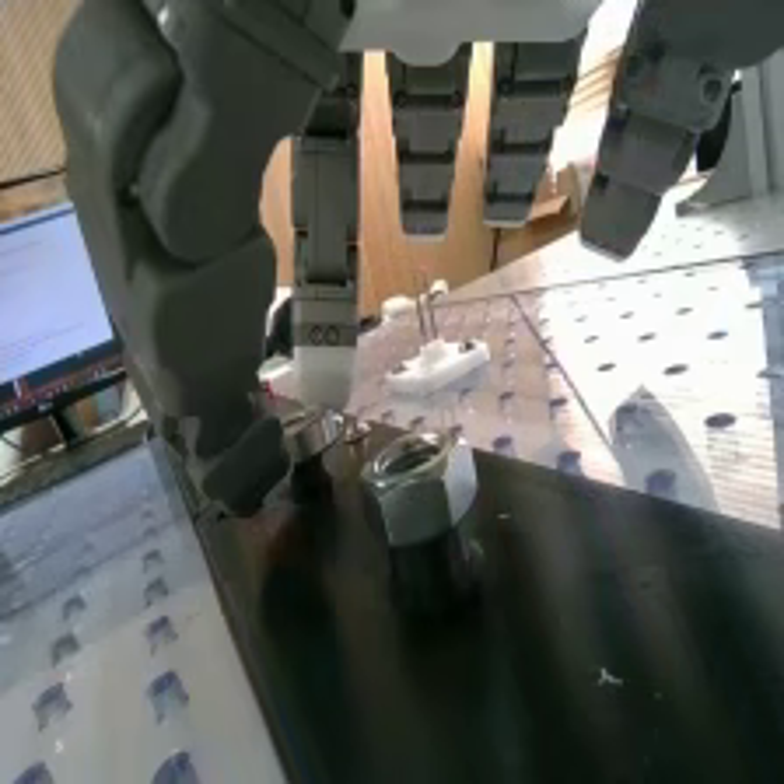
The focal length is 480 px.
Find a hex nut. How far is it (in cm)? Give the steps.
Location: (418, 488)
Edge pixels: (370, 498), (472, 475)
Size in pixels = √((472 − 370)² + (498 − 475)²) = 105 px
Actual size ≈ 1.8 cm
Distance from the camera = focal length × actual size / size in pixels = 480 × 1.8 / 105 = 8.2 cm
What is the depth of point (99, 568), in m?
0.174
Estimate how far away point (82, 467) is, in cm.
69.5
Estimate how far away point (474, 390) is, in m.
0.194
